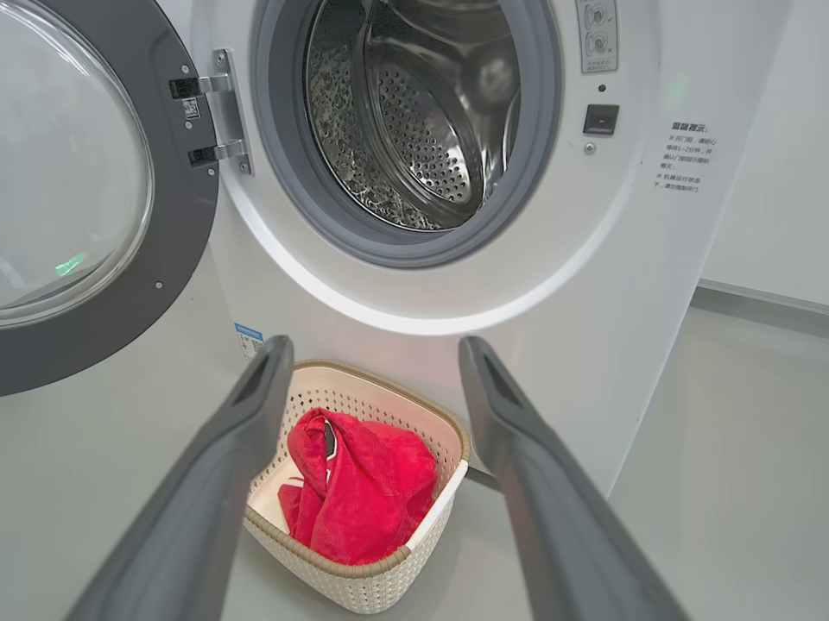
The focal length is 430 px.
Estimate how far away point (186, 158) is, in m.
0.452
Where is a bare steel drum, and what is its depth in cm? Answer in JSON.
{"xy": [412, 112], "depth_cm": 72.6}
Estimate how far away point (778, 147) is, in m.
0.652
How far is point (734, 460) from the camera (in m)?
0.565
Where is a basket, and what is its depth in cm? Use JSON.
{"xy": [360, 587], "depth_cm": 36.8}
